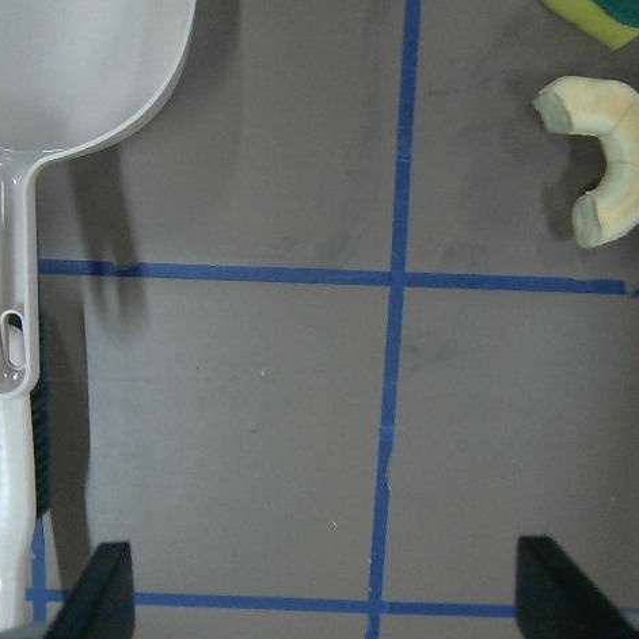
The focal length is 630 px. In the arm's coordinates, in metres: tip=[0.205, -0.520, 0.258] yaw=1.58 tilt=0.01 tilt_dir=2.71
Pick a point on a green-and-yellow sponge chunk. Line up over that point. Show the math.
Green-and-yellow sponge chunk: at (608, 27)
Where the gripper would land: (294, 375)
Offset right in the picture ≈ 0.194 m
Offset up in the picture ≈ 0.215 m
Picture right, in the arm's axes = (cos(yaw), sin(yaw)) = (cos(1.58), sin(1.58)) = (-0.009, 1.000)
Picture up, in the arm's axes = (-sin(yaw), cos(yaw)) = (-1.000, -0.009)
Move = offset right × picture right + offset up × picture up = 0.194 × (-0.009, 1.000) + 0.215 × (-1.000, -0.009) = (-0.217, 0.192) m
Target = tip + move = (0.205, -0.520) + (-0.217, 0.192) = (-0.012, -0.328) m
Distance to move = √((-0.217)² + 0.192²) = 0.290 m
Lined up before moving (within 0.02 m)? 0.290 ≥ 0.02, so no
